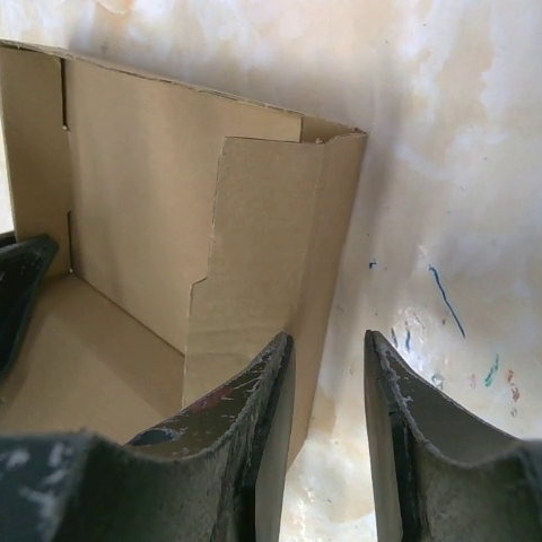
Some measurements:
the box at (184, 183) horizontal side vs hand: Left.
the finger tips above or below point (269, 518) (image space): Above.
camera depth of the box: 22.0 centimeters.
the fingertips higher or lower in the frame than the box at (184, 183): Lower.
